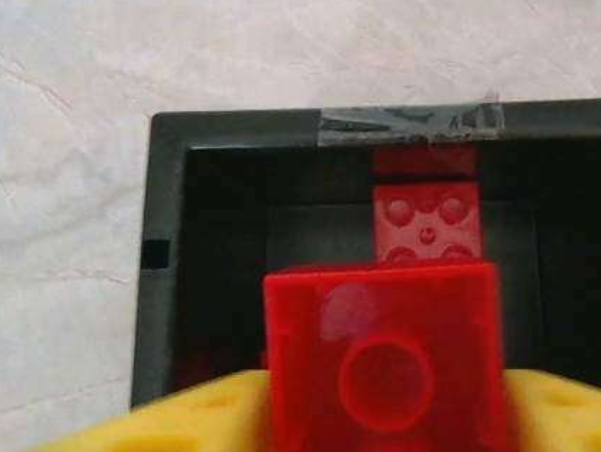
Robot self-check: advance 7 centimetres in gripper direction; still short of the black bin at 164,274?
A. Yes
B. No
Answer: B
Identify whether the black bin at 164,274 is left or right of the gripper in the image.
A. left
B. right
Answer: A
